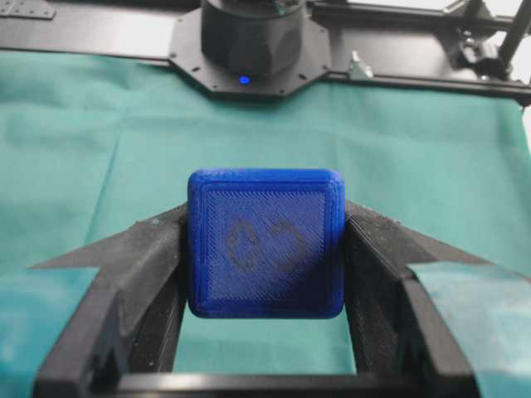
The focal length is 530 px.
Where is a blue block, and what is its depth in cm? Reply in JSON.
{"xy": [266, 227], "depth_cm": 13.1}
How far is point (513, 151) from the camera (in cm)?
59.9
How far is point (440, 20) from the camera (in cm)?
75.6
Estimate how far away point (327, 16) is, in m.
0.752
